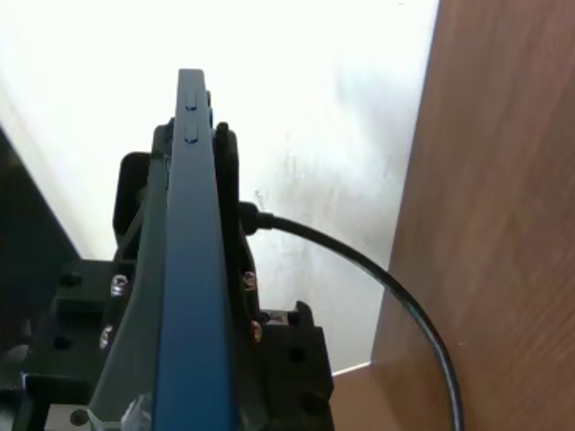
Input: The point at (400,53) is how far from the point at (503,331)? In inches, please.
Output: ~10.7 inches
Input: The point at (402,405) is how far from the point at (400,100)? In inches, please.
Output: ~21.5 inches
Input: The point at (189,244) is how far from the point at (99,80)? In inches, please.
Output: ~14.1 inches
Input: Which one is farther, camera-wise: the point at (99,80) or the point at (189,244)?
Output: The point at (99,80) is more distant.
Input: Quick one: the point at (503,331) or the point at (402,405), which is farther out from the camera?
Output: The point at (402,405).
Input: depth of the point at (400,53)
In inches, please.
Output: That's 19.0 inches.
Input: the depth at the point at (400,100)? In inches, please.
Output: It's roughly 20.6 inches from the lens.
